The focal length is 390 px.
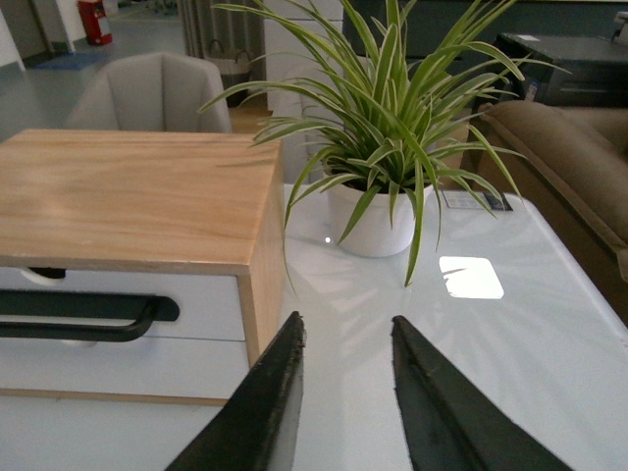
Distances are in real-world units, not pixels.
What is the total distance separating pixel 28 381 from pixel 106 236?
215mm

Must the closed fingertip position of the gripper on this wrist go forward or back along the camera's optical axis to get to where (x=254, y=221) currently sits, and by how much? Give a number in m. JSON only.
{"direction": "forward", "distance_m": 0.248}

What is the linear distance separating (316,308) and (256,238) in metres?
0.256

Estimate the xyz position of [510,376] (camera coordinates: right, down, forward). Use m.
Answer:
(0.242, 0.168, 0.478)

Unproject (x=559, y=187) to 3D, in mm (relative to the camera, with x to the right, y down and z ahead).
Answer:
(737, -157, 1163)

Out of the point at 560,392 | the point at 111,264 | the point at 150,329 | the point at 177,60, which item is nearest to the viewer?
the point at 111,264

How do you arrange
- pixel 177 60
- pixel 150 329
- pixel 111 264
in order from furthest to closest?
1. pixel 177 60
2. pixel 150 329
3. pixel 111 264

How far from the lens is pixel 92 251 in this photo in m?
0.310

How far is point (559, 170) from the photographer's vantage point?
1.184 metres

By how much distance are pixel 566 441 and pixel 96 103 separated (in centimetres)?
124.2

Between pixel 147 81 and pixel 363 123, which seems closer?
pixel 363 123

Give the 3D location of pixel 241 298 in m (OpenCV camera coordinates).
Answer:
(-0.060, 0.048, 0.322)

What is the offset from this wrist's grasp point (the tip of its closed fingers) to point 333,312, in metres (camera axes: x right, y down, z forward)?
(0.019, 0.080, 0.456)

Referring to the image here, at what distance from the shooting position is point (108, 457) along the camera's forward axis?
15.11 inches

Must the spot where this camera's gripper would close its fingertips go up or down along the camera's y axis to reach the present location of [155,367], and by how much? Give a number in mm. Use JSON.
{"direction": "down", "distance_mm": 103}

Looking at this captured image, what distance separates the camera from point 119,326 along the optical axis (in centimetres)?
31.5

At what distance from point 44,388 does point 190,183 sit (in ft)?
0.897

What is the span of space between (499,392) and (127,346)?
415 mm

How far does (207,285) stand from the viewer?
314mm

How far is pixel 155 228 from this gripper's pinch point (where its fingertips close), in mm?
280

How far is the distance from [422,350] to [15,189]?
0.451 meters

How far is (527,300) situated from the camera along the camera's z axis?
586mm

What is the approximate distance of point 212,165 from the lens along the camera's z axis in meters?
0.439

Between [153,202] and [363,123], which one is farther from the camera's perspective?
[363,123]

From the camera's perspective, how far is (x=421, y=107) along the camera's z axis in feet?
1.757

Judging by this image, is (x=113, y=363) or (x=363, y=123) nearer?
(x=113, y=363)

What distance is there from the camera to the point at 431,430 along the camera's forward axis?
0.242 ft
